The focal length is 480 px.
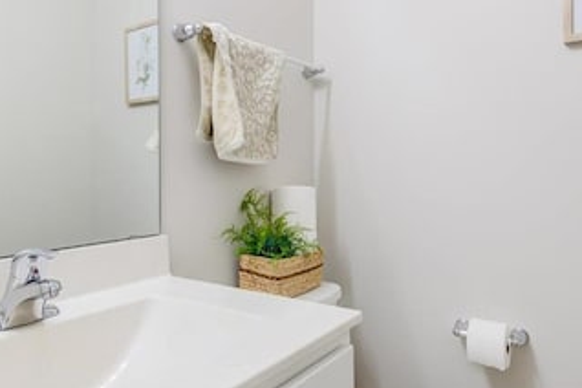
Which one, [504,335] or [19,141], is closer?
[19,141]

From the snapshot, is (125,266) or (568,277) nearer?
(125,266)

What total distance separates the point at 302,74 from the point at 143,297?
95 cm

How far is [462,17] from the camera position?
134cm

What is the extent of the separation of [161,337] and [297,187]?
2.16 feet

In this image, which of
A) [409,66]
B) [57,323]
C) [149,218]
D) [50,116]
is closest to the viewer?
[57,323]

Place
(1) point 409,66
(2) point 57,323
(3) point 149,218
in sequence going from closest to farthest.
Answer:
(2) point 57,323
(3) point 149,218
(1) point 409,66

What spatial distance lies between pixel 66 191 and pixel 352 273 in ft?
3.13

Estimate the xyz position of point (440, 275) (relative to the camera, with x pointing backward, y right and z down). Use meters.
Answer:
(-1.42, 0.44, 0.24)

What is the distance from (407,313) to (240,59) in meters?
0.91

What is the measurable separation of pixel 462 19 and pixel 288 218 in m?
0.75

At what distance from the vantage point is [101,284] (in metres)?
0.97

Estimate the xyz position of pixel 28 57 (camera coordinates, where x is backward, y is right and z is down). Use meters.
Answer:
(-0.88, -0.49, -0.26)

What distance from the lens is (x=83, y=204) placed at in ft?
3.19

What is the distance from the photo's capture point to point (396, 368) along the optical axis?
1525 mm

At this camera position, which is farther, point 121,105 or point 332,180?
point 332,180

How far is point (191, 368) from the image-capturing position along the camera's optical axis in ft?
2.39

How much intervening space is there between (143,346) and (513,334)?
3.18 ft

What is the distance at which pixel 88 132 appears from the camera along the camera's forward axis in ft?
3.22

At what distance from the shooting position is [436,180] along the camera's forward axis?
55.7 inches

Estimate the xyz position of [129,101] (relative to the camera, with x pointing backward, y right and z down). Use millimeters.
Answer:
(-1037, -355, -205)

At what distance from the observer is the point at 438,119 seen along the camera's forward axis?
1.40m

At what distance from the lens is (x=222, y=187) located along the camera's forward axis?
4.23 ft
